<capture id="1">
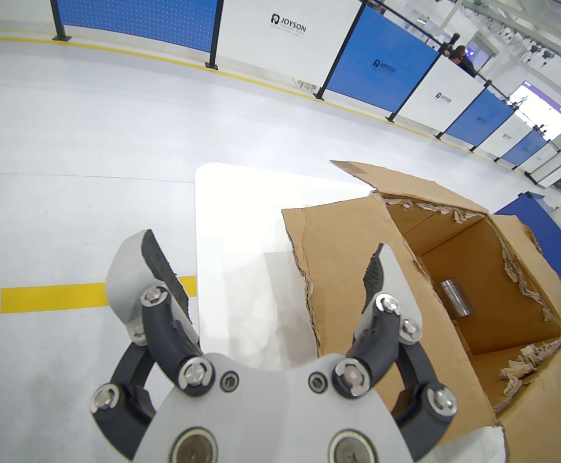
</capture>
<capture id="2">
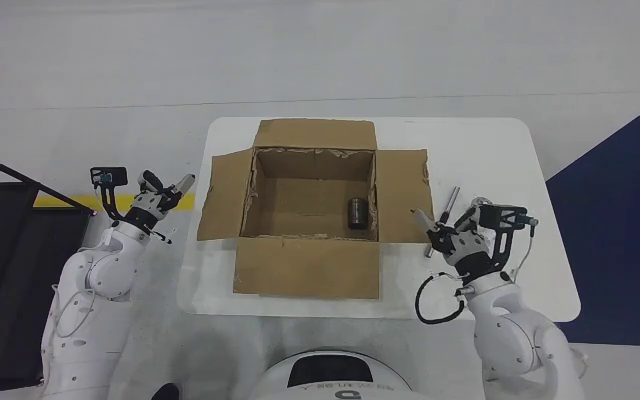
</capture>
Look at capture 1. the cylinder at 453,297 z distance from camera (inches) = 15.0
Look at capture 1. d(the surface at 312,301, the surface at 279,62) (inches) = 117.5
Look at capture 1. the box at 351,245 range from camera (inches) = 8.5
